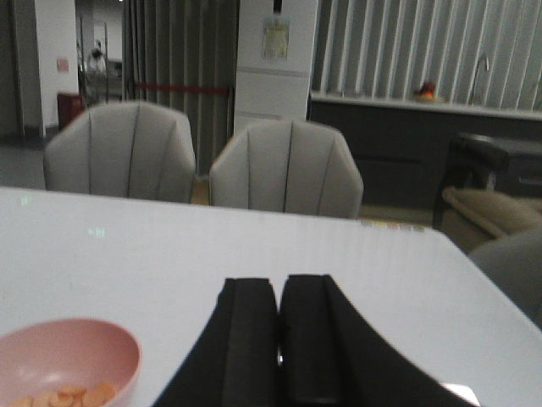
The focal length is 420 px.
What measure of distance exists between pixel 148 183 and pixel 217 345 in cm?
134.9

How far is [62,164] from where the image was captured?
4.274 ft

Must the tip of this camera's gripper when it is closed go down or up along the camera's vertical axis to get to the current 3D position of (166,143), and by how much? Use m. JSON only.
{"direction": "up", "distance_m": 0.193}

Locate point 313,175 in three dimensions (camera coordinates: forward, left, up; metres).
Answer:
(1.309, -0.142, 0.055)

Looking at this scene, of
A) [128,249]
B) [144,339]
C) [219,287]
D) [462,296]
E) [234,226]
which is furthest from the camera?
[234,226]

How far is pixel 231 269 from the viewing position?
0.64 meters

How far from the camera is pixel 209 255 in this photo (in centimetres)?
68.4

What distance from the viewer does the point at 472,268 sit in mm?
728

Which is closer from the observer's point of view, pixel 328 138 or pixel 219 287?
pixel 219 287

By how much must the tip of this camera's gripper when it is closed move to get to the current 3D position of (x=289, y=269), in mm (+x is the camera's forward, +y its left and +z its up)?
(544, -30, -88)

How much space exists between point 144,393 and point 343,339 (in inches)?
14.41

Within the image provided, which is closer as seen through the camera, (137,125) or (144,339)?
(144,339)

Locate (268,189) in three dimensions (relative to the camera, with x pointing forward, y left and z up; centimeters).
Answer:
(133.4, 0.2, 1.3)

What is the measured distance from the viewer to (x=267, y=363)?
3.14 inches

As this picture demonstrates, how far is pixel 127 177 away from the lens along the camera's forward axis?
1400 millimetres

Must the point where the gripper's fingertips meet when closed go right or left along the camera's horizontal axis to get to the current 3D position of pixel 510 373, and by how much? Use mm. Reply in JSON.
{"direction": "right", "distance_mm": 264}

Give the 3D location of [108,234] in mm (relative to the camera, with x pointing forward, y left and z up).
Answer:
(735, 280, -72)

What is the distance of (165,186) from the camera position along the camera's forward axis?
1.34 meters

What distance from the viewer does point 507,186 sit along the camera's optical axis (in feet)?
5.25

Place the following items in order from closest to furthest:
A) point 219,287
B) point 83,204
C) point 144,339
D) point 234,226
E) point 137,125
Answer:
point 144,339
point 219,287
point 234,226
point 83,204
point 137,125

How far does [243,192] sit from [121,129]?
18.46 inches

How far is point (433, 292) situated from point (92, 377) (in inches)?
18.63

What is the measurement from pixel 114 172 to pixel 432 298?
3.602 ft

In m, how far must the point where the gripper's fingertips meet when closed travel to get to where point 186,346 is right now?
0.38

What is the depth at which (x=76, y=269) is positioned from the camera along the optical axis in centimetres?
60.6

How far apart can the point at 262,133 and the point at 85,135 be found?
1.870 feet

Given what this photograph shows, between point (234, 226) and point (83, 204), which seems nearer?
point (234, 226)
